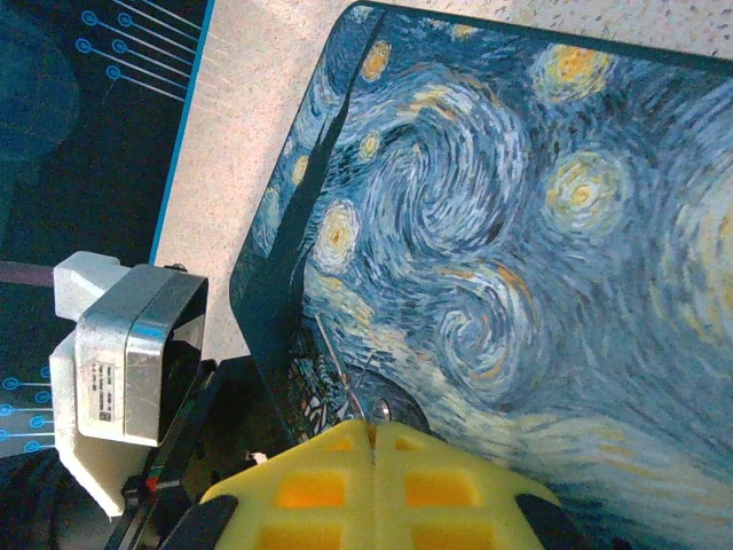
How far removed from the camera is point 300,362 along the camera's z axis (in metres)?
0.142

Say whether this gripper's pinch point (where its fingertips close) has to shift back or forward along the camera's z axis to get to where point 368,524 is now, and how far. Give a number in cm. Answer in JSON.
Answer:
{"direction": "back", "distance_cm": 3.5}

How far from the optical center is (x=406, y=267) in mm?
112

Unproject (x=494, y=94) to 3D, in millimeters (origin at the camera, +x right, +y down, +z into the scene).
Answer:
(28, -41, 99)

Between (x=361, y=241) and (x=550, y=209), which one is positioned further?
(x=361, y=241)

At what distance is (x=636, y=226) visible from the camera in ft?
0.236

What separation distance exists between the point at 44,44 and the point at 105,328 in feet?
2.136

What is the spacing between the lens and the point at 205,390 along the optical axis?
0.603 ft

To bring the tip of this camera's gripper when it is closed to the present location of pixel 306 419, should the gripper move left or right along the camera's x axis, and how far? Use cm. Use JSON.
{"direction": "left", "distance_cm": 2.0}

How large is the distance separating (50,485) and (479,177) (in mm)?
186

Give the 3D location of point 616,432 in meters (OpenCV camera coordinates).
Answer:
(0.039, 0.024, 0.069)

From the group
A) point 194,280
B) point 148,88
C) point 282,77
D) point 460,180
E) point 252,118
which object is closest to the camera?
point 460,180

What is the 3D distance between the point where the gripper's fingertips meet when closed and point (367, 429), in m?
0.009

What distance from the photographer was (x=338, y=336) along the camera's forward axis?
129 mm

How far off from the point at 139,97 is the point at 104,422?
0.649 meters

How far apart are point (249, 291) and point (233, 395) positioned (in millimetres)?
45

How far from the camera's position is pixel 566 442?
0.075 m

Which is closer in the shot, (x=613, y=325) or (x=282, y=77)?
(x=613, y=325)

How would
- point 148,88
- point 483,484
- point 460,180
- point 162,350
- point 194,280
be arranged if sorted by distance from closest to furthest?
point 483,484 → point 460,180 → point 162,350 → point 194,280 → point 148,88

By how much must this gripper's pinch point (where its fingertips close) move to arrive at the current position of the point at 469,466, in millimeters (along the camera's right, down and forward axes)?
(15, -5, -21)

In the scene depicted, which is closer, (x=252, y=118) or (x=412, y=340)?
(x=412, y=340)

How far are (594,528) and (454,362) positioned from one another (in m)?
0.038

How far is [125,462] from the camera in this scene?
15.4cm

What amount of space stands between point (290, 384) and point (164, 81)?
0.672 metres

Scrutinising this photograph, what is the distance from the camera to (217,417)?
0.177 metres

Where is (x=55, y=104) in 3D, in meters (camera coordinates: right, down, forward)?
(-0.414, -0.232, 0.588)

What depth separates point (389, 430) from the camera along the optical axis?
85 mm
